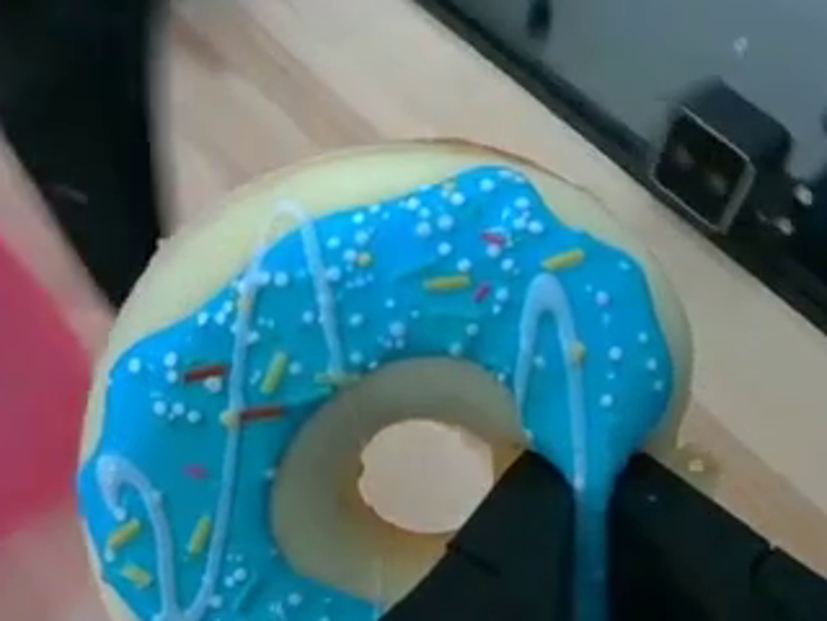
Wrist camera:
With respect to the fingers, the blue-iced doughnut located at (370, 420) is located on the left.
